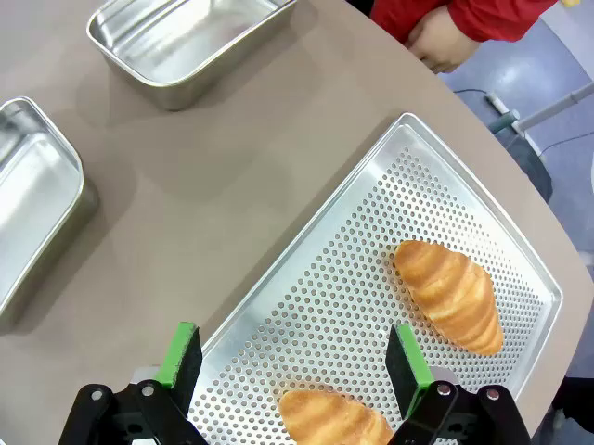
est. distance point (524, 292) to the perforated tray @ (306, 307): 10.1in
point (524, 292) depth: 12.5in
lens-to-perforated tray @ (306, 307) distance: 10.4in
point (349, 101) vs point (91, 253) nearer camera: point (91, 253)
